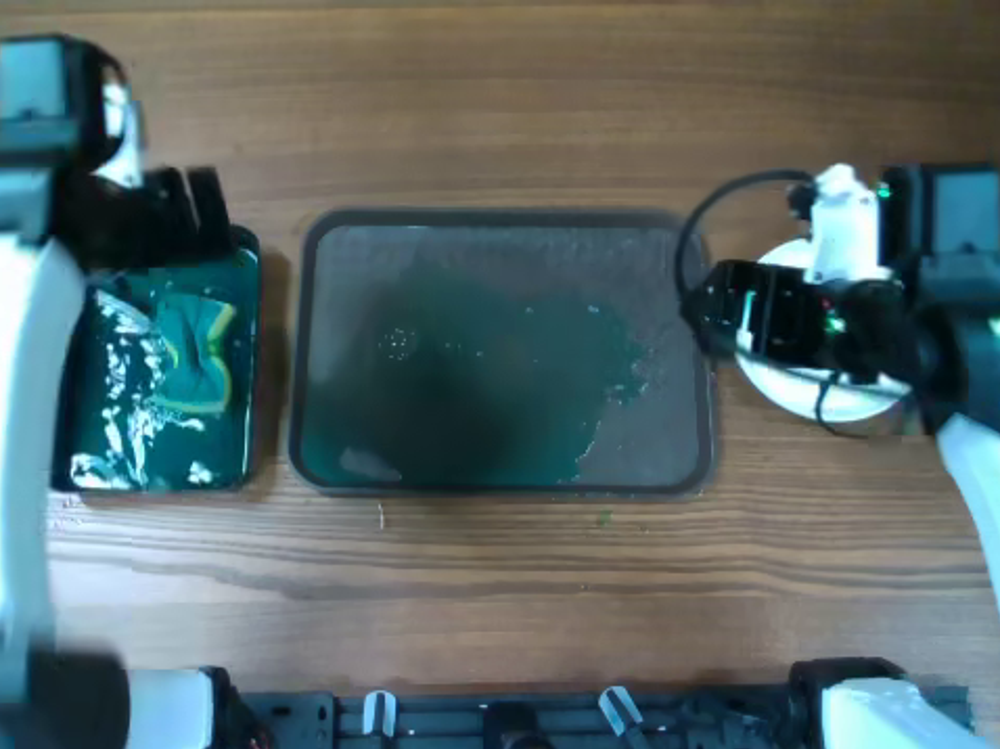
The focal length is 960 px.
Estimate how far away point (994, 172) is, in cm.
51.7
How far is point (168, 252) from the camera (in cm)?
66.9
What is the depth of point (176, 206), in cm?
66.8
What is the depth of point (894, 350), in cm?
51.2
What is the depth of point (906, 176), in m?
0.541
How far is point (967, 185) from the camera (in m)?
0.518
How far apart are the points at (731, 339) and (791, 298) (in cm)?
4.8
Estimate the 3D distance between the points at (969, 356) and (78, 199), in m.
0.458
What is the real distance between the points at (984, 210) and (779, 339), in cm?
15.2
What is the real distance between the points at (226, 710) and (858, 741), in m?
0.440
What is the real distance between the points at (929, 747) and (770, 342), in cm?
25.9
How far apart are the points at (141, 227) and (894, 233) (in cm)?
47.0
